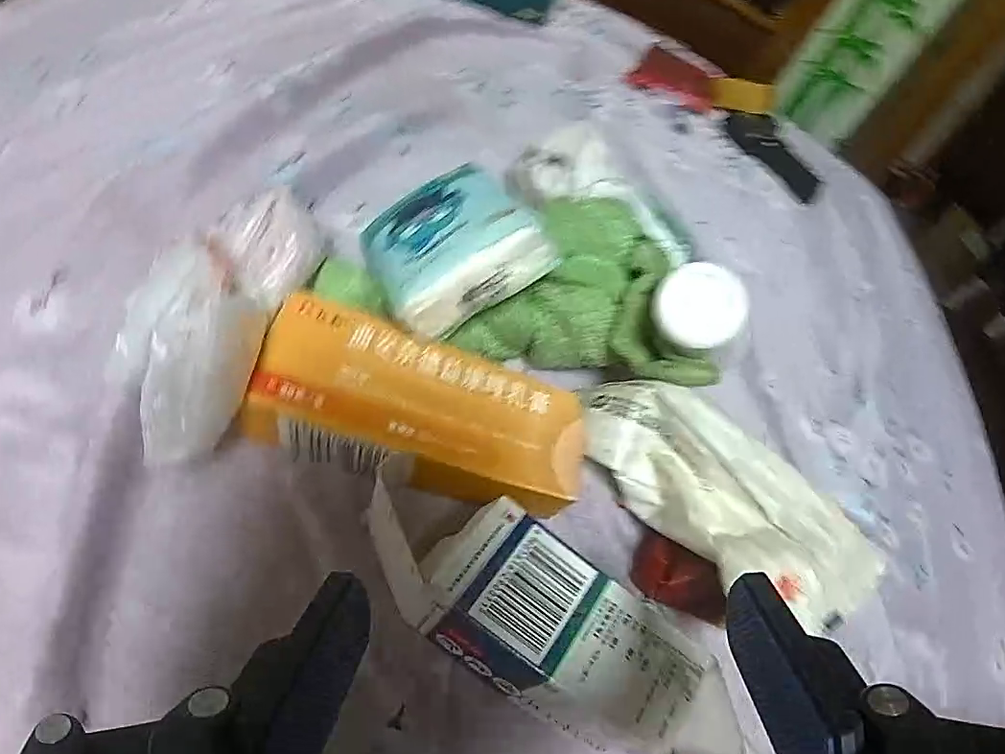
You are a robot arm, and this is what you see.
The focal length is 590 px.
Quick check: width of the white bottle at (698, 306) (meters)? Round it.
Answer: Looks like 0.03 meters.
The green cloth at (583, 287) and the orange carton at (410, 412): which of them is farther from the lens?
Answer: Looks like the green cloth.
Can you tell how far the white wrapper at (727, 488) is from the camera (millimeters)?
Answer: Approximately 184 millimeters.
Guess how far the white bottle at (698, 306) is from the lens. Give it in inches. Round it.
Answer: The camera is 7 inches from the white bottle at (698, 306).
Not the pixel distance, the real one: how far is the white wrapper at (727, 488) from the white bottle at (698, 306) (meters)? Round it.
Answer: Looks like 0.06 meters.
